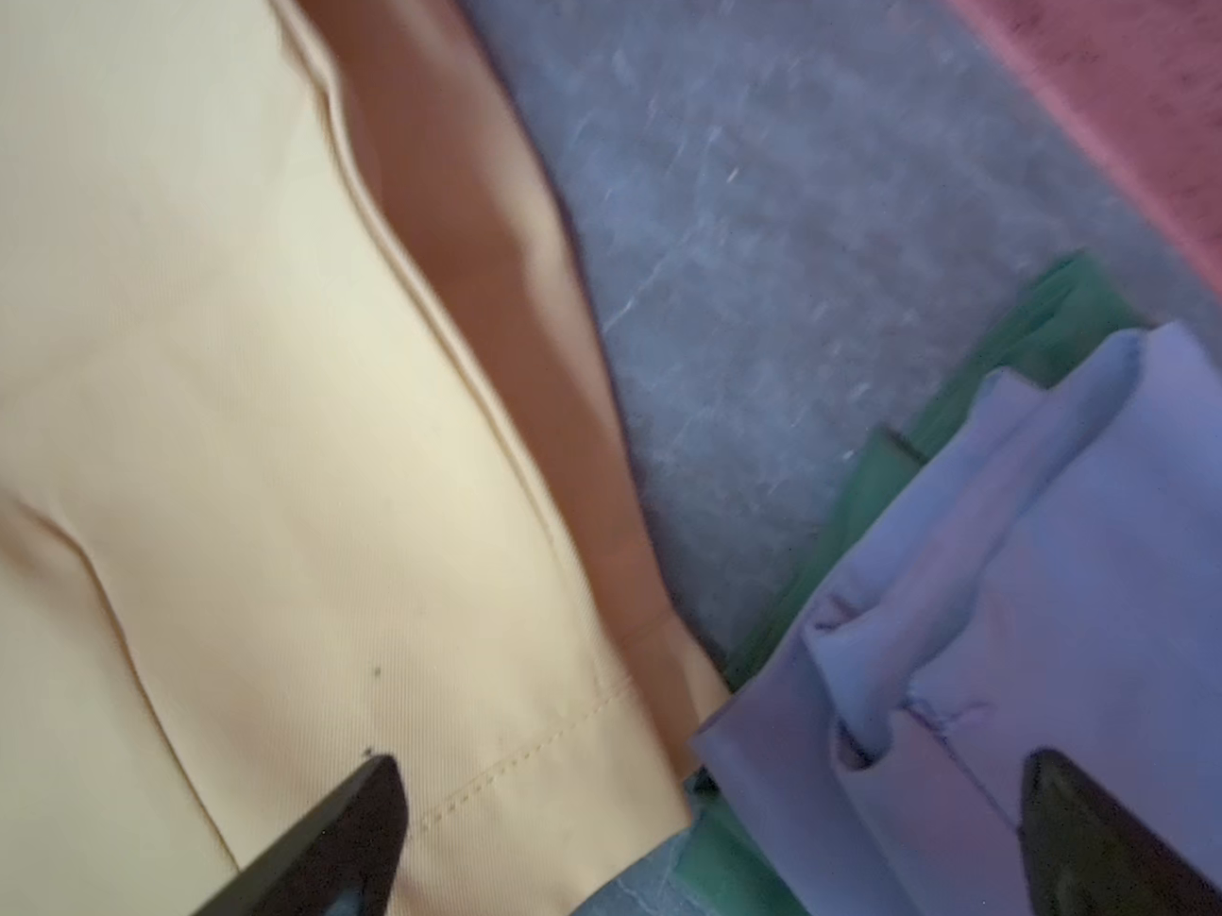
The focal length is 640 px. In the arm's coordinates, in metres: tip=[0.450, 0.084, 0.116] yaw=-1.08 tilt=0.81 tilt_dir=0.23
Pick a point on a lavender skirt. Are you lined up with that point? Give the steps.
Lavender skirt: pixel (1182, 618)
Going straight down, the gripper lands at: (626, 737)
Gap right in the image ≈ 0.162 m
Gap up in the image ≈ 0.031 m
Image right, in the arm's axes = (cos(yaw), sin(yaw)) = (cos(-1.08), sin(-1.08)) = (0.471, -0.882)
Image up, in the arm's axes = (-sin(yaw), cos(yaw)) = (0.882, 0.471)
Move = gap right · image right + gap up · image up = 0.162 · (0.471, -0.882) + 0.031 · (0.882, 0.471) = (0.104, -0.128) m
Goal = tip + move = (0.450, 0.084) + (0.104, -0.128) = (0.554, -0.044) m
Length of the move = √(0.104² + (-0.128)²) = 0.165 m
Lined up (within 0.02 m)? 0.165 ≥ 0.02, so no
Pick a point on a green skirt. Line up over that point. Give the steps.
Green skirt: pixel (887, 492)
Going straight down, the gripper lands at: (626, 737)
Gap right in the image ≈ 0.082 m
Gap up in the image ≈ 0.068 m
Image right, in the arm's axes = (cos(yaw), sin(yaw)) = (cos(-1.08), sin(-1.08)) = (0.471, -0.882)
Image up, in the arm's axes = (-sin(yaw), cos(yaw)) = (0.882, 0.471)
Move = gap right · image right + gap up · image up = 0.082 · (0.471, -0.882) + 0.068 · (0.882, 0.471) = (0.099, -0.040) m
Goal = tip + move = (0.450, 0.084) + (0.099, -0.040) = (0.549, 0.044) m
Length of the move = √(0.099² + (-0.040)²) = 0.107 m
Lined up to begin with (within 0.02 m)? 0.107 ≥ 0.02, so no
